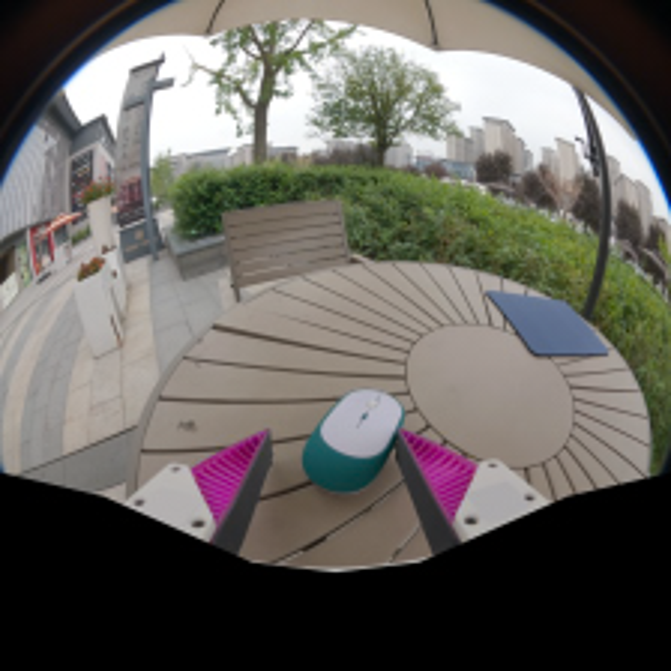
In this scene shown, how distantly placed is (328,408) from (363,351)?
3.71 inches

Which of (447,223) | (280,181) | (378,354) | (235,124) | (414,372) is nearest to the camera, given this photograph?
(414,372)

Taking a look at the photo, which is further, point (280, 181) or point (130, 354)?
point (280, 181)

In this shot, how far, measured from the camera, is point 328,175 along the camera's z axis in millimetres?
3107

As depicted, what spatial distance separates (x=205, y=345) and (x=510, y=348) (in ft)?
1.35

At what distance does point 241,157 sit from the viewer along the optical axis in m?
3.94

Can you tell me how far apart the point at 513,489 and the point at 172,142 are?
565.1 cm

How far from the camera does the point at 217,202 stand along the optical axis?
8.245 ft

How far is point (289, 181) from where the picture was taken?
2898 millimetres

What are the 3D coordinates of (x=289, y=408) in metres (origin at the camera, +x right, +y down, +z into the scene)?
(-0.043, 0.069, 0.232)

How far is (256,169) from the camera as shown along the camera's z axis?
260.2 cm

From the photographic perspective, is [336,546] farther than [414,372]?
No

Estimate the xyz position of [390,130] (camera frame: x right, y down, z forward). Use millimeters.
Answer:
(1217, -4511, 4360)

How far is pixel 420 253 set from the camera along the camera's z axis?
1.90m

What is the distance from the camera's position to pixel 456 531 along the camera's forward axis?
55 millimetres

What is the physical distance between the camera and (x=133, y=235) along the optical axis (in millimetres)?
3221

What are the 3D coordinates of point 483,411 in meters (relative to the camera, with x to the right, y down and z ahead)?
(0.146, 0.076, 0.220)

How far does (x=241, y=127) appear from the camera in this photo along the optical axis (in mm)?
3598

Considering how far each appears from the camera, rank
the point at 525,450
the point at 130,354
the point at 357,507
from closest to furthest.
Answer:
1. the point at 357,507
2. the point at 525,450
3. the point at 130,354

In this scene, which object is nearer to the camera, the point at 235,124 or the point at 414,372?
the point at 414,372

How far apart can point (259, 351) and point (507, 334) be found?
1.156 feet

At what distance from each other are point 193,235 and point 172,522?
3278mm

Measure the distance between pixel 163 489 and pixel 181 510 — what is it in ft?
0.05
